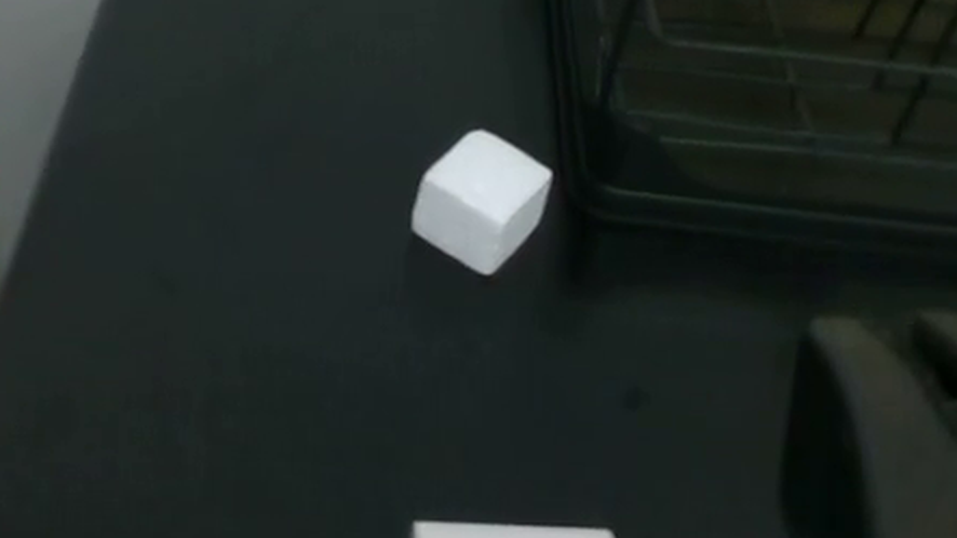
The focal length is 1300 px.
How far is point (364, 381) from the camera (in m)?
0.41
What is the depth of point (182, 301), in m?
0.43
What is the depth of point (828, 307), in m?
0.46
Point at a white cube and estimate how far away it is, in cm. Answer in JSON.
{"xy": [478, 204], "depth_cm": 44.1}
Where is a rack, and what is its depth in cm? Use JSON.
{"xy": [748, 74], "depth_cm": 55.2}
